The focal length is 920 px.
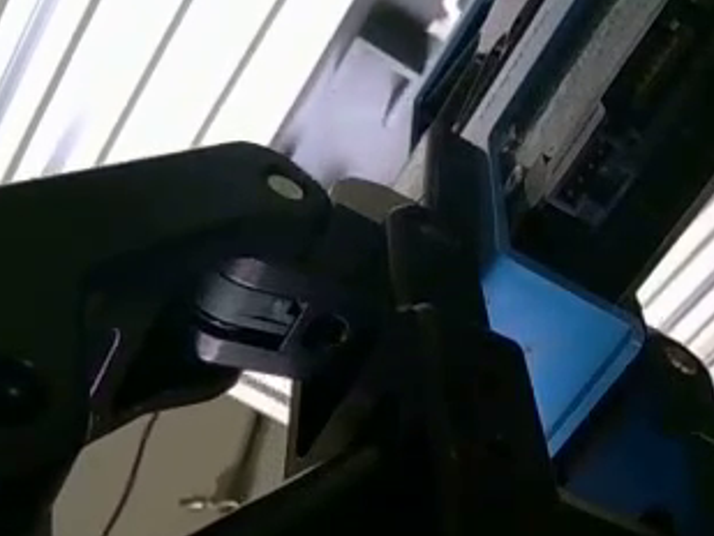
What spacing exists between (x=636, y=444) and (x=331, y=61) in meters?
0.409

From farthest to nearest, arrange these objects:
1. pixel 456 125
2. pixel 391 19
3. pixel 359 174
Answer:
pixel 359 174 > pixel 391 19 > pixel 456 125

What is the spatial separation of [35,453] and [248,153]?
5.4 cm

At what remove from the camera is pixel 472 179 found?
0.461 ft

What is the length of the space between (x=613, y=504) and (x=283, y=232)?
0.051 metres

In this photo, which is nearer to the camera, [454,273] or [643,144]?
[454,273]

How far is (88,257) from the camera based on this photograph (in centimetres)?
8.8

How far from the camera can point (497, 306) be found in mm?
124

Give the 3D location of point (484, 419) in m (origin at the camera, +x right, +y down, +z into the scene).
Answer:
(0.012, 0.014, 0.083)

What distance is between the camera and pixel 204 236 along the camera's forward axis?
9.8 centimetres

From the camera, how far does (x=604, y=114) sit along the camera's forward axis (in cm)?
13.2

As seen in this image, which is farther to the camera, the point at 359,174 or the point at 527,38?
the point at 359,174

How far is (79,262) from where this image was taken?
0.086m

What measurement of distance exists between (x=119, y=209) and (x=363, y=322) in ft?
0.103

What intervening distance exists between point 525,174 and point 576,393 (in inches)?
1.42

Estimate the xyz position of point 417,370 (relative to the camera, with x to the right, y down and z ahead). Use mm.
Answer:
(6, 10, 87)

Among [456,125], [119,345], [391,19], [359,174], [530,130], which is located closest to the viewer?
[119,345]

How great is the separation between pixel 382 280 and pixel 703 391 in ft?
0.151

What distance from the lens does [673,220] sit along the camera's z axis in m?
0.131

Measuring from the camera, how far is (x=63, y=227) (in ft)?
0.294

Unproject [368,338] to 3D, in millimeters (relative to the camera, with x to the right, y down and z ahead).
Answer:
(2, 9, 112)

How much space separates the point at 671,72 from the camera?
0.420 ft
